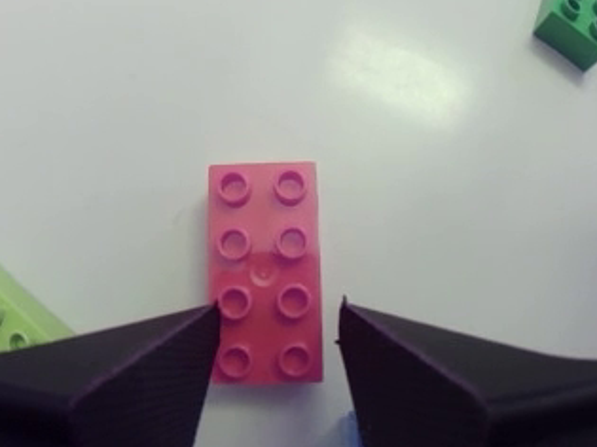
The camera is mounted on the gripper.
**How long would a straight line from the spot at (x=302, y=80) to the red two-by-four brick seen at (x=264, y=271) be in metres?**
around 0.074 metres

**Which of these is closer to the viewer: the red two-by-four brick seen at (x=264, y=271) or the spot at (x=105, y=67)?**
the red two-by-four brick seen at (x=264, y=271)

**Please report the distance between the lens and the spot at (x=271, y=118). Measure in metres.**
around 0.145 metres

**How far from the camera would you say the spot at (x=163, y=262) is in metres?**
around 0.136 metres

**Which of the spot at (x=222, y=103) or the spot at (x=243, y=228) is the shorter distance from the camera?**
the spot at (x=243, y=228)

